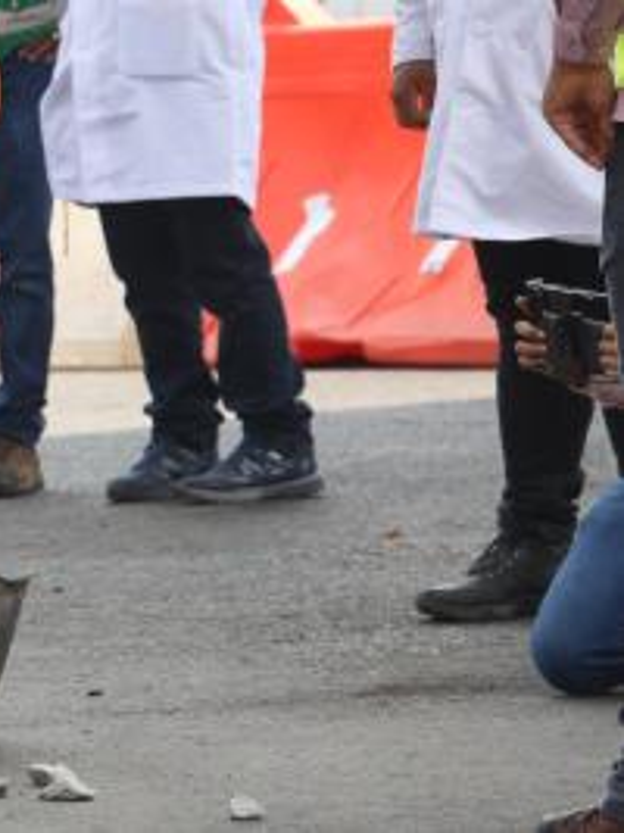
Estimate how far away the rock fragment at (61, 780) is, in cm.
866.8
